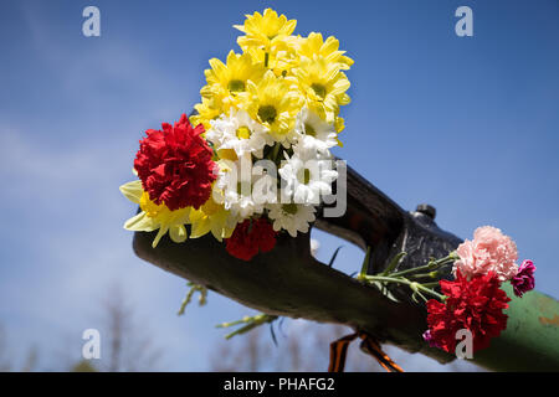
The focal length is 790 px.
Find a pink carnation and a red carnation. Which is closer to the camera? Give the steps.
Pink carnation: pixel (487, 254), depth ~ 75.7 cm
Red carnation: pixel (175, 165), depth ~ 65.6 cm
Comparison: 65.6 < 75.7
Closer: red carnation
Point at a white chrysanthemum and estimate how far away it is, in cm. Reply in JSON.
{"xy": [239, 134], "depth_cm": 67.3}
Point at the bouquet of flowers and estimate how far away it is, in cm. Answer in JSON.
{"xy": [247, 143], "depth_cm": 66.7}
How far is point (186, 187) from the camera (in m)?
0.655
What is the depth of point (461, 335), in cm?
73.6
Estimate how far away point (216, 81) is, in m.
0.697
